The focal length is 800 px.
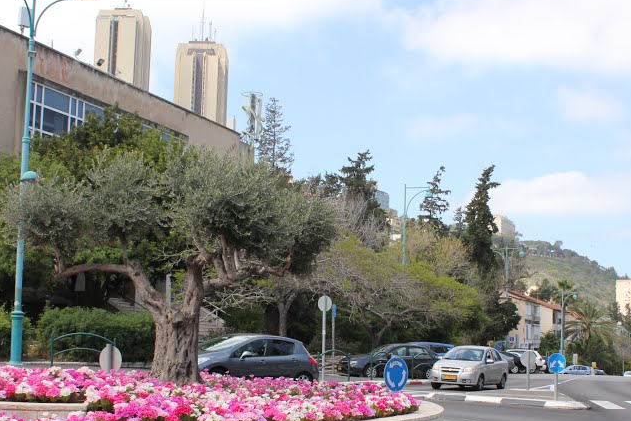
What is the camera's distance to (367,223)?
4693 cm

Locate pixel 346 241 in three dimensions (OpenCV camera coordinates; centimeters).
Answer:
(140, 140, 3615)

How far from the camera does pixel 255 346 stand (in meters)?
19.0

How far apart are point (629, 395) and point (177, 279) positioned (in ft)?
58.9

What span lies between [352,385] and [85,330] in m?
16.8

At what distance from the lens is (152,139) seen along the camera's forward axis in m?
33.5

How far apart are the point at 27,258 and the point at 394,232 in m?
35.2

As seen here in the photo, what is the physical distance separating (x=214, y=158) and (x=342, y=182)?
47.2 metres

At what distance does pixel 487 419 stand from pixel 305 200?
22.2 feet

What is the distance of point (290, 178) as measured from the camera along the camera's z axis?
49.1 metres

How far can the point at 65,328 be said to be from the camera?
88.1ft

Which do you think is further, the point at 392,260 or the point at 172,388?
the point at 392,260

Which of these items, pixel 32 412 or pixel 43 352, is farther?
pixel 43 352

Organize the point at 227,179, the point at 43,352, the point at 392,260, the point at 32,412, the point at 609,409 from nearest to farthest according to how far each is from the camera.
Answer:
the point at 32,412 → the point at 227,179 → the point at 609,409 → the point at 43,352 → the point at 392,260

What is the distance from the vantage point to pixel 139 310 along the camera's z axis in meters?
38.0

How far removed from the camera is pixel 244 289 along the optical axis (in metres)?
34.4

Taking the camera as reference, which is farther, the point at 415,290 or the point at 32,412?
the point at 415,290

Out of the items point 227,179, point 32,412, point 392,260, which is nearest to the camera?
point 32,412

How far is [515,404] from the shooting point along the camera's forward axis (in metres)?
21.0

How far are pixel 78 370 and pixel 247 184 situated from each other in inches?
144

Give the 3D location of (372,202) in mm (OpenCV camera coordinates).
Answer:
(3954, -545, 55752)

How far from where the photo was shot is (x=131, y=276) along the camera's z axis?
1277 cm

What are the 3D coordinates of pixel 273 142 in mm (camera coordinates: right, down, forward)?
(-3368, -5459, 65696)
